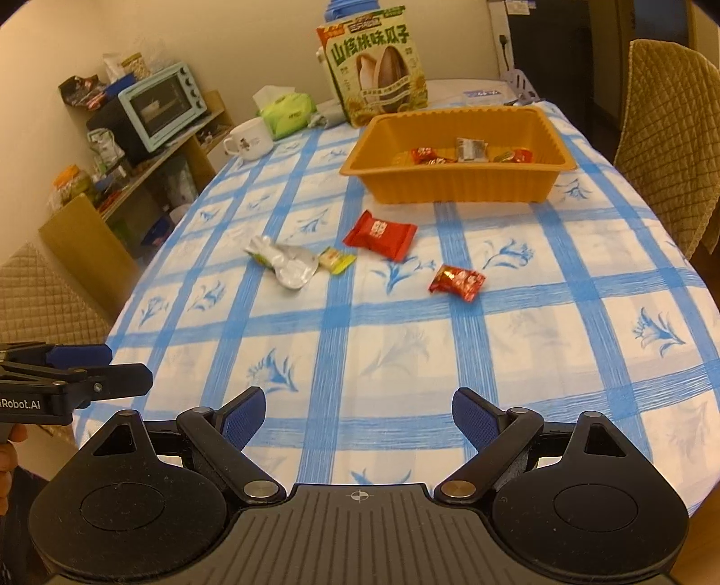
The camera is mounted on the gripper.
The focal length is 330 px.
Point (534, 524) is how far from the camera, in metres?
0.043 m
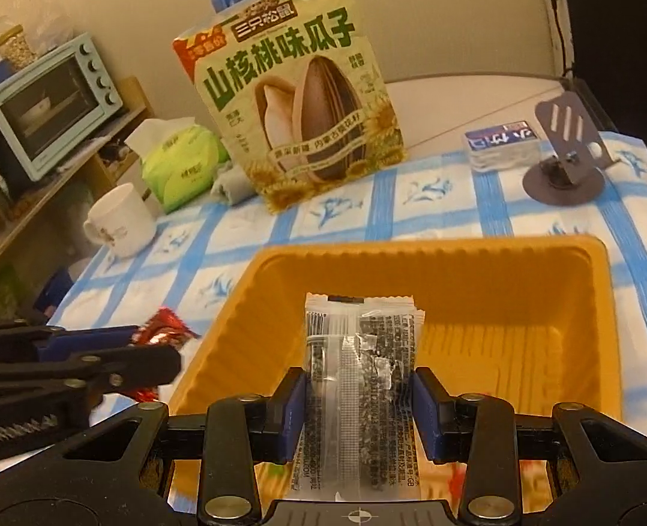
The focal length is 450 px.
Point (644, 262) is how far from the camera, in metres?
0.300 m
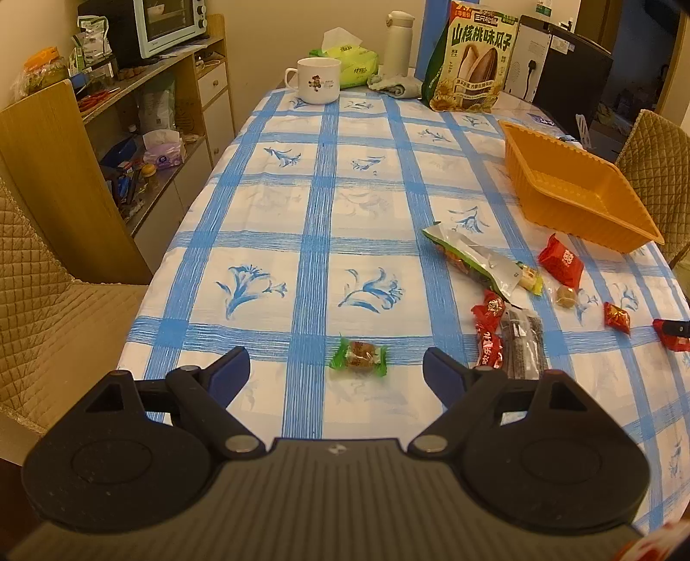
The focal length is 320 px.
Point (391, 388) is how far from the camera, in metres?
0.231 m
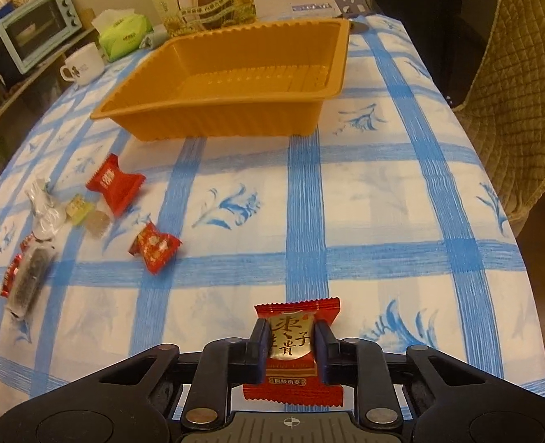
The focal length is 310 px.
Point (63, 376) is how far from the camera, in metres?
0.192 m
